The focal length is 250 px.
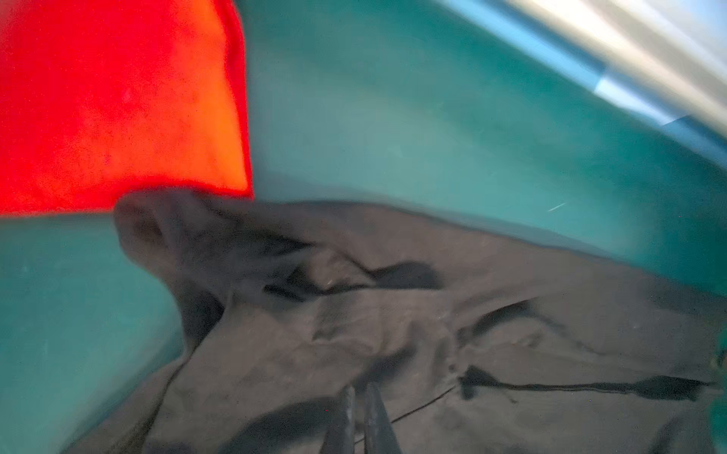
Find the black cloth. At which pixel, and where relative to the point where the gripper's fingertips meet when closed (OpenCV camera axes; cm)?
[392, 314], offset (2.5, 0.7, 9.8)

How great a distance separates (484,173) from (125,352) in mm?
293

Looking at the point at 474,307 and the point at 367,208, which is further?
the point at 474,307

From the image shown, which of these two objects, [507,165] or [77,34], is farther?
[507,165]

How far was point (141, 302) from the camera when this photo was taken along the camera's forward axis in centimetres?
15.5

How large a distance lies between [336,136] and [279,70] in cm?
5.9

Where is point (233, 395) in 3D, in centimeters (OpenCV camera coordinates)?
(-8.0, 9.5, 16.0)

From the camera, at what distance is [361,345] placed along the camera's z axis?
0.606 feet

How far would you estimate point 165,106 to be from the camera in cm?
13.4

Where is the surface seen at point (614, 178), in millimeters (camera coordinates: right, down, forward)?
(287, -58, 286)

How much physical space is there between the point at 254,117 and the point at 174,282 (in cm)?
11.2

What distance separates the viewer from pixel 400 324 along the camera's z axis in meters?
0.195

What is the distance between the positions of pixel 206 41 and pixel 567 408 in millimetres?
404

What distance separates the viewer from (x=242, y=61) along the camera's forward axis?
0.154 meters

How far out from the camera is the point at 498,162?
239 mm

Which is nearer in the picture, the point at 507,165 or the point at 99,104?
the point at 99,104

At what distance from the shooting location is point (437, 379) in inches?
8.13

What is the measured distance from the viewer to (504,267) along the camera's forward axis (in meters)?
0.234
